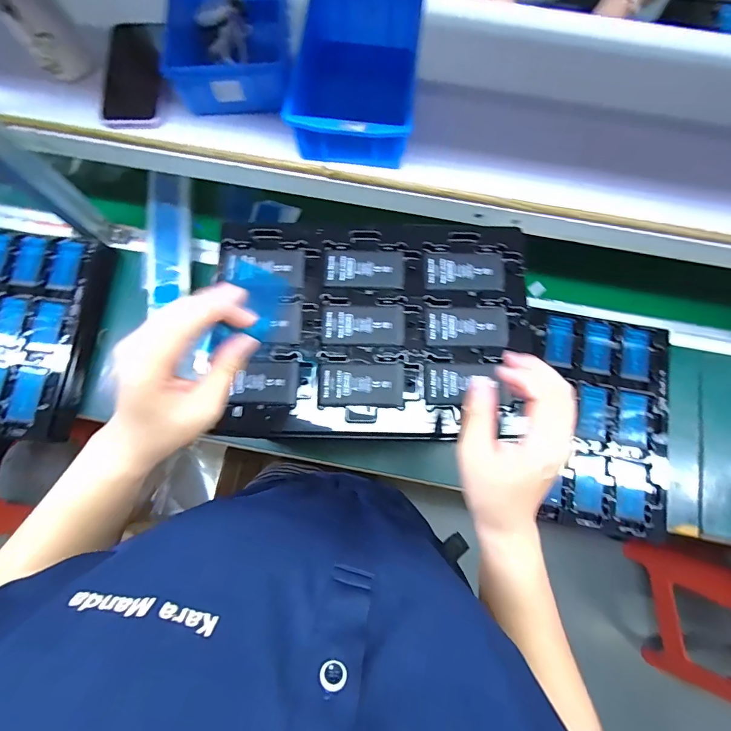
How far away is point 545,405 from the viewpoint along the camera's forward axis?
0.269 meters

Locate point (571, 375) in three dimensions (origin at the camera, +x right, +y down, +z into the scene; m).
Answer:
(0.325, 0.016, 0.606)

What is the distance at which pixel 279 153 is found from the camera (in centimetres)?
52.7

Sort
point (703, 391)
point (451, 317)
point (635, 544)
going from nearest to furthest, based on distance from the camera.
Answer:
point (451, 317) → point (703, 391) → point (635, 544)

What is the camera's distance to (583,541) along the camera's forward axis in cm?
131.5

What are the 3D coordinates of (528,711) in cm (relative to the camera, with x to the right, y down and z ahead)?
(8.7, 18.5, 20.6)

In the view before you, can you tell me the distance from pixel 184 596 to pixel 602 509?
0.593 meters

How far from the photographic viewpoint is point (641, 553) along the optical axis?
116.9cm

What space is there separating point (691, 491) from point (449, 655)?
1.965ft

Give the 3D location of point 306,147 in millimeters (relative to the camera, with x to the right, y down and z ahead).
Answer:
(-66, -243, 429)

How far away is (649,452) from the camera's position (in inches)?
23.40

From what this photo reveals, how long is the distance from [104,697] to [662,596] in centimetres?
141.9

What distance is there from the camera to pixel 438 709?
177 mm

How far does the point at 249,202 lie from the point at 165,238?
15.6 cm

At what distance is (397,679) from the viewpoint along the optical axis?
18.3 cm

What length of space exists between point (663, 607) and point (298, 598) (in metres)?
1.353

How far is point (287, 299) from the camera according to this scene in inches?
16.11

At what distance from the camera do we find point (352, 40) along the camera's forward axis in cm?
47.0

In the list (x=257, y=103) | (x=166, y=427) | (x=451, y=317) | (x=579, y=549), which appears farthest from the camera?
(x=579, y=549)

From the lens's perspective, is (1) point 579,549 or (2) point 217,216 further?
(1) point 579,549

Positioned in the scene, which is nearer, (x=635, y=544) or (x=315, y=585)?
(x=315, y=585)

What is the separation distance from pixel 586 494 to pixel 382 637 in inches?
19.94

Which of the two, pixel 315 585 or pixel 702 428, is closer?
pixel 315 585
